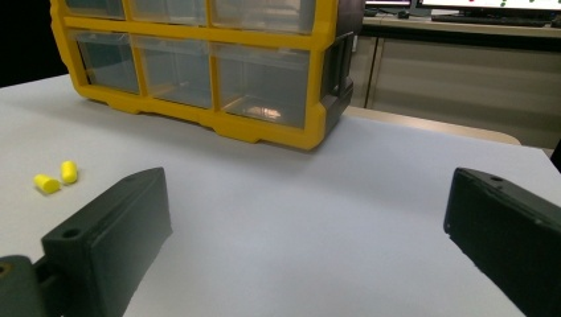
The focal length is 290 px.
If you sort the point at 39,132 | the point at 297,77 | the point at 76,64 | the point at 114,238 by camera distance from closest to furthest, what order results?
the point at 114,238 → the point at 297,77 → the point at 39,132 → the point at 76,64

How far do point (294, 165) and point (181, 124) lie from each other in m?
0.172

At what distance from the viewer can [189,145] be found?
1.060ft

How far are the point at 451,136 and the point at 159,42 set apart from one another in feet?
1.229

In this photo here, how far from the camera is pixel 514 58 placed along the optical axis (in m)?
1.183

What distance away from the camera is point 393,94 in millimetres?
1444

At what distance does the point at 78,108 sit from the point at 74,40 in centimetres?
9.5

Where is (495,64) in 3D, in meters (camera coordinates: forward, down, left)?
(1.216, -0.402, -0.919)

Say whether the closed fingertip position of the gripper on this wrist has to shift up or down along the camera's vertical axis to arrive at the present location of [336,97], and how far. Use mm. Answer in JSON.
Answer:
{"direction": "up", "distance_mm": 77}

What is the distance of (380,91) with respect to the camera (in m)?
1.466

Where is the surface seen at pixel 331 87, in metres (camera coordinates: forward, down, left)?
(0.324, -0.079, -0.058)

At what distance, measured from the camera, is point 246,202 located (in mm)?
238

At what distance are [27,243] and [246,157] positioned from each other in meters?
0.185

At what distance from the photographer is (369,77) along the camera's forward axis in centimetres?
145.1

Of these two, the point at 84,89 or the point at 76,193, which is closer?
the point at 76,193

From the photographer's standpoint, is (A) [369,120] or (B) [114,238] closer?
(B) [114,238]

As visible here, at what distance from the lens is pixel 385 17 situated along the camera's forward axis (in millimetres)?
1382

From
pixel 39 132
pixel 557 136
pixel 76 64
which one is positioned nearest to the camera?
pixel 39 132

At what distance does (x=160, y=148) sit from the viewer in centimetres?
31.5

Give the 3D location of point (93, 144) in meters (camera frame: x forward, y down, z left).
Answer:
(0.320, -0.015, 0.209)

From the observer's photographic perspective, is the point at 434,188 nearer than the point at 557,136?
Yes

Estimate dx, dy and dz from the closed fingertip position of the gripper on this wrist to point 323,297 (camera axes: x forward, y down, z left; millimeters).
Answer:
(53, 75, -16)

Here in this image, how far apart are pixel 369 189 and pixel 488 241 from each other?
0.602ft

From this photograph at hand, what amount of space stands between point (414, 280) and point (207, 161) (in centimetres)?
20.9

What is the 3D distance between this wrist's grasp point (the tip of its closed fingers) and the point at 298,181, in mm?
155

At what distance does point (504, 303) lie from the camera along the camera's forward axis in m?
0.164

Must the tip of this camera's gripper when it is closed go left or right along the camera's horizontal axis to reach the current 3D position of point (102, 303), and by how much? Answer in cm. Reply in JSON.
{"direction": "left", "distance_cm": 4.6}
